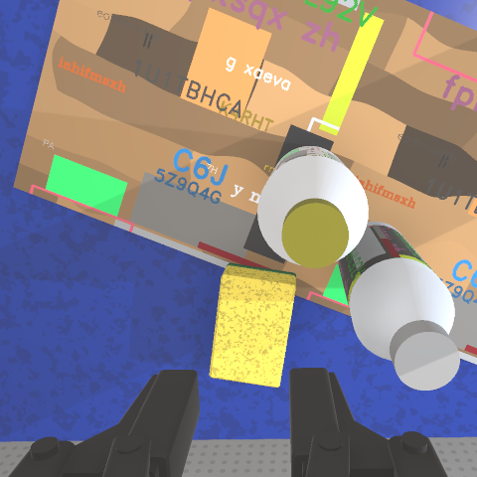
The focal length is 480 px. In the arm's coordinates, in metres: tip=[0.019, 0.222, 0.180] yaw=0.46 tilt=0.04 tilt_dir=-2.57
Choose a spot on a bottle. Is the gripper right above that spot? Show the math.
Bottle: pixel (312, 219)
Spot straight below the gripper: (276, 243)
Error right in the image ≈ 0.018 m
Error up in the image ≈ 0.021 m
Image right, in the arm's axes = (cos(yaw), sin(yaw)) = (cos(0.46), sin(0.46)) = (0.896, 0.444)
Image up, in the arm's axes = (-sin(yaw), cos(yaw)) = (-0.444, 0.896)
Move = error right × image right + error up × image up = 0.018 × (0.896, 0.444) + 0.021 × (-0.444, 0.896) = (0.007, 0.027) m
Goal = tip + move = (0.019, 0.222) + (0.007, 0.027) = (0.026, 0.249) m
Distance to move = √(0.007² + 0.027²) = 0.028 m
Lined up (within 0.02 m)? 0.028 ≥ 0.02, so no
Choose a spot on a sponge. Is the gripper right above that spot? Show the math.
Sponge: pixel (252, 324)
Spot straight below the gripper: (276, 243)
Error right in the image ≈ -0.026 m
Error up in the image ≈ -0.092 m
Image right, in the arm's axes = (cos(yaw), sin(yaw)) = (cos(0.46), sin(0.46)) = (0.896, 0.444)
Image up, in the arm's axes = (-sin(yaw), cos(yaw)) = (-0.444, 0.896)
Move = error right × image right + error up × image up = -0.026 × (0.896, 0.444) + (-0.092) × (-0.444, 0.896) = (0.018, -0.094) m
Goal = tip + move = (0.019, 0.222) + (0.018, -0.094) = (0.037, 0.128) m
Distance to move = √(0.018² + (-0.094)²) = 0.096 m
Lined up (within 0.02 m)? 0.096 ≥ 0.02, so no
